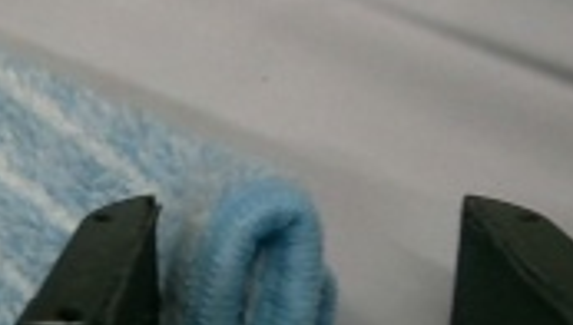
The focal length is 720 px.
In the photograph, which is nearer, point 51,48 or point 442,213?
point 442,213

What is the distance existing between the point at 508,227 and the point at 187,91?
8.4cm

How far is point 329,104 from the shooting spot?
0.475ft

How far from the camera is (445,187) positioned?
130 mm

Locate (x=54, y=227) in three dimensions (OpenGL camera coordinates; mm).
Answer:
(-33, -9, -101)

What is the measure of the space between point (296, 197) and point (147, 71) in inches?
3.28

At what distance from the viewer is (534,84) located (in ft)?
0.46

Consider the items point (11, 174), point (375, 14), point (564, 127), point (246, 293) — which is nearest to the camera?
point (246, 293)

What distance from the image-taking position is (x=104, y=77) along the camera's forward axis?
0.16m

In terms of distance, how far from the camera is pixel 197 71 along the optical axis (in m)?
0.16

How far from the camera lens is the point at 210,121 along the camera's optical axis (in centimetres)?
14.8

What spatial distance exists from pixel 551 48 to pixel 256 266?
87 millimetres

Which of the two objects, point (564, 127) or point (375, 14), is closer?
point (564, 127)

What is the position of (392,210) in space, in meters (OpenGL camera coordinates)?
(0.019, -0.009, -0.130)

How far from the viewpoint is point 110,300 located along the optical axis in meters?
0.07

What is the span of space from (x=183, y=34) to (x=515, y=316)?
106 millimetres

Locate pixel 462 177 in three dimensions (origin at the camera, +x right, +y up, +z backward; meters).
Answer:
(0.031, -0.003, -0.131)

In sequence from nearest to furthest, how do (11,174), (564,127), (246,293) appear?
(246,293) < (11,174) < (564,127)

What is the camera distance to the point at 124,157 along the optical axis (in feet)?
0.34

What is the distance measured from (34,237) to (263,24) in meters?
0.08

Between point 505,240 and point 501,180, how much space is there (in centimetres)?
4.7

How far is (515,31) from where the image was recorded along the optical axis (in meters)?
0.15

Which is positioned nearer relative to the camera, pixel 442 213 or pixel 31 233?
pixel 31 233
